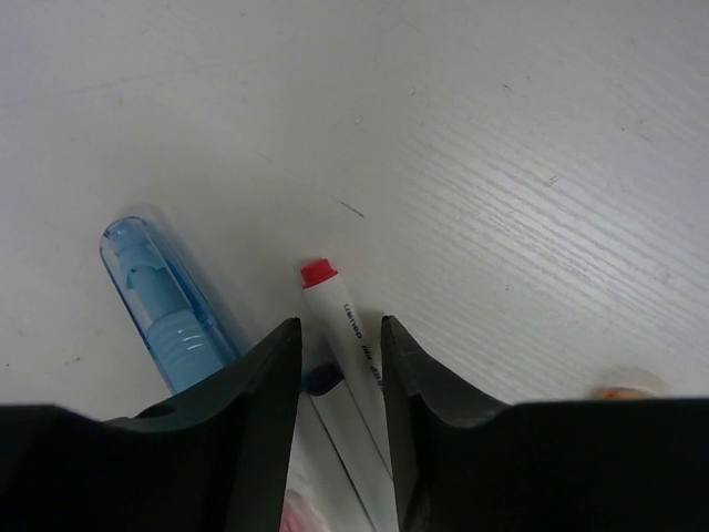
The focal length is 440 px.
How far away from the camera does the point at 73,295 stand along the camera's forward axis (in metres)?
0.16

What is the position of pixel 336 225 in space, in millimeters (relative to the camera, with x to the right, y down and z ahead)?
(-7, -15, 152)

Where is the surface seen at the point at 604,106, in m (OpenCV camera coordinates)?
(0.083, -0.054, 0.145)

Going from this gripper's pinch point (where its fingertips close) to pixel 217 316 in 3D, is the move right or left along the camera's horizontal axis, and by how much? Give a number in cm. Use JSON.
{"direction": "left", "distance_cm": 4.4}

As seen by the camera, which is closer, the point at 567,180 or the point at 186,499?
the point at 186,499

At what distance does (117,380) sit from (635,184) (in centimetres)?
19.5

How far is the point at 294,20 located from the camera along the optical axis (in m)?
0.15

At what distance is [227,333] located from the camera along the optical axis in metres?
0.15

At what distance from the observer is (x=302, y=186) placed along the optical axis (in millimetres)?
151

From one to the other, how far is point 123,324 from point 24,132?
0.08 m

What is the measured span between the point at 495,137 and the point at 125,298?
0.14 m

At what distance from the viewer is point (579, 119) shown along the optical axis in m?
0.14

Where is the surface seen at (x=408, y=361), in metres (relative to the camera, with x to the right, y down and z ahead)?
(0.012, 0.021, 0.101)

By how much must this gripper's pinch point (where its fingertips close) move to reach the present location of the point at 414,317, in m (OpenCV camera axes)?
(0.025, -0.002, 0.004)

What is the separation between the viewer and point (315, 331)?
15.5cm

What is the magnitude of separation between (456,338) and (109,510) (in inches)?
5.00

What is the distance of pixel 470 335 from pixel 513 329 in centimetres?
1.5

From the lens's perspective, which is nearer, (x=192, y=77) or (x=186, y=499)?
(x=186, y=499)

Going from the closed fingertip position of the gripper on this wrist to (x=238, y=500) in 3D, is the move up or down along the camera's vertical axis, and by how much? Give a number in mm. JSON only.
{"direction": "down", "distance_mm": 18}

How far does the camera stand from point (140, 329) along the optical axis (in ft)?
0.48

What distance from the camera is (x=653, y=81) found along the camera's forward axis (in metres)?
0.14

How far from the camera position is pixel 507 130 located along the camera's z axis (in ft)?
0.48

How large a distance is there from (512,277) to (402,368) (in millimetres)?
71

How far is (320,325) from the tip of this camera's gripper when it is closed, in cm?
0.8
